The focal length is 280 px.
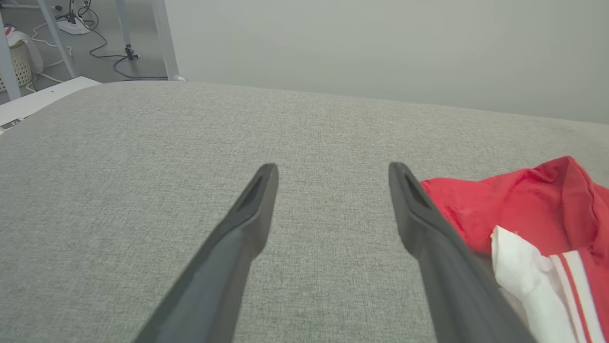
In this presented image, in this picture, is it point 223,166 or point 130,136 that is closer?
point 223,166

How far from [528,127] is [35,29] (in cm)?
199.6

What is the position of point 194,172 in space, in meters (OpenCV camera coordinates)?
(-0.088, 0.001, 0.231)

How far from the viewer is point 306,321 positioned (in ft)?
0.510

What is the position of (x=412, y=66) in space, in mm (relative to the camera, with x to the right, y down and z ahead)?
(216, -210, 532)

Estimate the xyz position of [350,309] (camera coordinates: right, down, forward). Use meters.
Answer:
(0.026, 0.078, 0.161)

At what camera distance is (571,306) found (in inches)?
6.22

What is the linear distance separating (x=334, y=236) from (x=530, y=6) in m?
0.561

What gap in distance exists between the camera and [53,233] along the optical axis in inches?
7.29

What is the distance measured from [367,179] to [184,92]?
250 mm

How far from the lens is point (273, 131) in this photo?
0.281m

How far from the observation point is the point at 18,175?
22.4 centimetres

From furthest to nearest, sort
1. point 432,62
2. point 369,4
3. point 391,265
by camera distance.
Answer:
point 432,62, point 369,4, point 391,265

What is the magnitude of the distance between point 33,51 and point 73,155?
43.33 inches

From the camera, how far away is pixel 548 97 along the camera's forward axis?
53.6 cm

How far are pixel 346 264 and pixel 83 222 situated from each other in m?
0.177

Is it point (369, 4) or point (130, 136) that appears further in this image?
point (369, 4)

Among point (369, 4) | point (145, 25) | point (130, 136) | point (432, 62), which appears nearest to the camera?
point (130, 136)

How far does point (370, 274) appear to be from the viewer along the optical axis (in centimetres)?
17.6

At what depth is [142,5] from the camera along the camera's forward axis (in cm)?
181.7

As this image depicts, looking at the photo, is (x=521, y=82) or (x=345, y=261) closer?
(x=345, y=261)

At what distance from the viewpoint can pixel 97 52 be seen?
47.12 inches

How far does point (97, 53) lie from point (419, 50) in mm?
1329
